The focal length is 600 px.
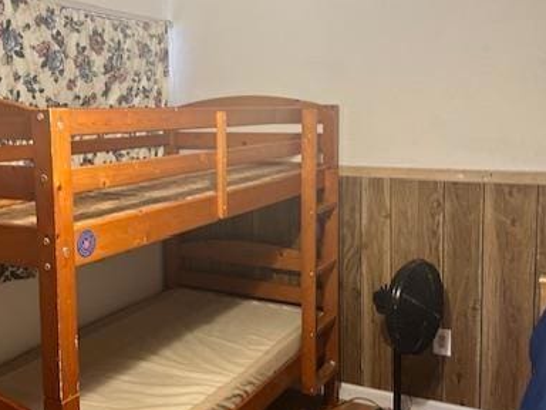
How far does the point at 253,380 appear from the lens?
2426mm

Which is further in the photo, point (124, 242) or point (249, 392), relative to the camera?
point (249, 392)

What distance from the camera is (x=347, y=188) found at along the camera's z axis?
121 inches

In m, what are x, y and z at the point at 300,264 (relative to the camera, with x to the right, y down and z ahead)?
(0.13, 0.29, 2.98)

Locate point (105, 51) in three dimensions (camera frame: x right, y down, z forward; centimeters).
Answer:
(-83, -76, 293)

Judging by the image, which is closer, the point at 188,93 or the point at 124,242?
the point at 124,242

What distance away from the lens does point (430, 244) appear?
2.94m

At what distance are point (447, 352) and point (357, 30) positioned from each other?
63.7 inches

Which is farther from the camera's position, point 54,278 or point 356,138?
point 356,138

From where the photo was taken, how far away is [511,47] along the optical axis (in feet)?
8.78

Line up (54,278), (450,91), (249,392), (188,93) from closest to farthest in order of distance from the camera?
(54,278)
(249,392)
(450,91)
(188,93)

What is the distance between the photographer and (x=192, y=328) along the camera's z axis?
2.83 m

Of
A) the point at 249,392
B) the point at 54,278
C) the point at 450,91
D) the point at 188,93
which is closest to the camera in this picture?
the point at 54,278

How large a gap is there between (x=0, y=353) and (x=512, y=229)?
2.29m

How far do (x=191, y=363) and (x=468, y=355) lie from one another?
135 centimetres

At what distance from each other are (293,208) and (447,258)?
816mm

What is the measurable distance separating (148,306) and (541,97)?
6.89 ft

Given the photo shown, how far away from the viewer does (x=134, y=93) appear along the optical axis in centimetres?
317

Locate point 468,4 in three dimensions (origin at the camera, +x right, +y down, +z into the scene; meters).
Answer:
(0.88, -0.90, 2.73)

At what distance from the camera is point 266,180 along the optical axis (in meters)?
2.42

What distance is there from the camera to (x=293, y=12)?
122 inches

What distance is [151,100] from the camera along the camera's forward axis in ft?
10.9

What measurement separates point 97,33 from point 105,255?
67.2 inches
